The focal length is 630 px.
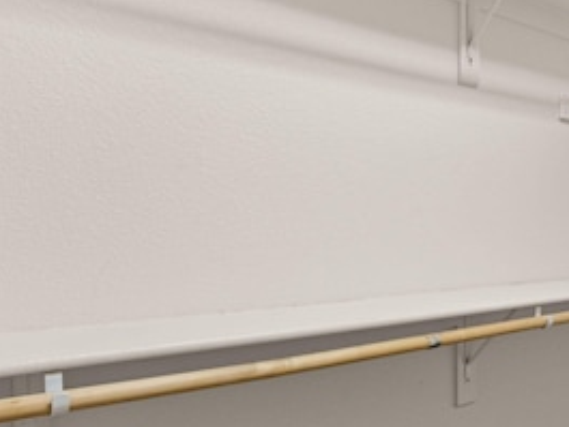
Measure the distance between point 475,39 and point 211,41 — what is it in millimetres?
676

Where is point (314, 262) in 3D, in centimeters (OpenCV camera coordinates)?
(7, 10, 127)

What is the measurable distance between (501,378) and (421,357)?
30 cm

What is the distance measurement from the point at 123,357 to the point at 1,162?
0.39 metres

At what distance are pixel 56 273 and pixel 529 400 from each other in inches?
48.5

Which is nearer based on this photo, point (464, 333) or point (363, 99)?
point (464, 333)

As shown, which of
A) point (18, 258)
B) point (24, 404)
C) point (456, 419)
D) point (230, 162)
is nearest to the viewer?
point (24, 404)

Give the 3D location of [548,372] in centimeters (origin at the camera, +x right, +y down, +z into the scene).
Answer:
(75, 45, 165)

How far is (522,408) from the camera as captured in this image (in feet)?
5.22

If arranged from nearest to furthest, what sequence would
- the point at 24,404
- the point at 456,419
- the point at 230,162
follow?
the point at 24,404 → the point at 230,162 → the point at 456,419

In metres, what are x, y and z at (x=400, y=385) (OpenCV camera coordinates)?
(0.27, 0.39, 1.37)

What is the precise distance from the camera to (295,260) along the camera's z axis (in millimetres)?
1246

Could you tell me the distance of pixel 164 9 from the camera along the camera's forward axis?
1141 millimetres

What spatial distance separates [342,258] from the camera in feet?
4.27

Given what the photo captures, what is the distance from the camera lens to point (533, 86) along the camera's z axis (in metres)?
1.66

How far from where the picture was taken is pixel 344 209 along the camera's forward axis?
51.7 inches

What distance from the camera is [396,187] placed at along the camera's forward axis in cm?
139

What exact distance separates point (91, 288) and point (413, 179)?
726mm

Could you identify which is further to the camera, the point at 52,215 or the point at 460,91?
the point at 460,91

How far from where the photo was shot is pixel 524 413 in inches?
62.9

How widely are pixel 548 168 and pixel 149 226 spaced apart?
115cm

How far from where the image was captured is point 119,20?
110cm
